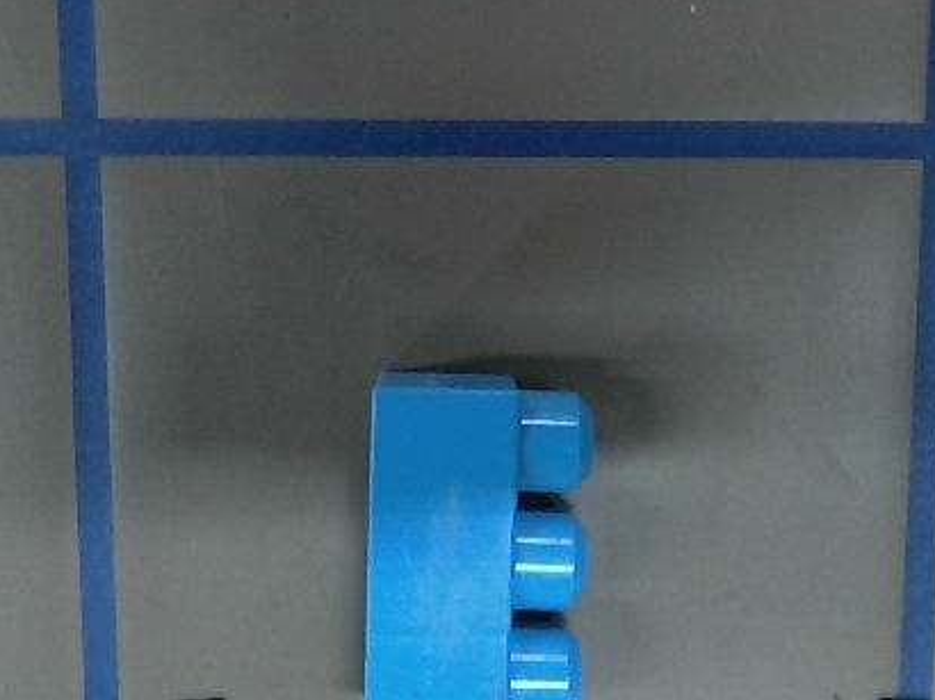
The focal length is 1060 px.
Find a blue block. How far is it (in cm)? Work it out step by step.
Location: (459, 559)
Edges: (368, 560), (584, 566)
Apparent size = √((584 - 368)² + (566 - 560)²) = 216 px
Actual size ≈ 5.6 cm
Depth = focal length × actual size / apparent size = 1060 × 5.6 / 216 = 27.5 cm
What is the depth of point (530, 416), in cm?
27.0
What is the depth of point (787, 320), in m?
0.291
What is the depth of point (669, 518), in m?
0.298
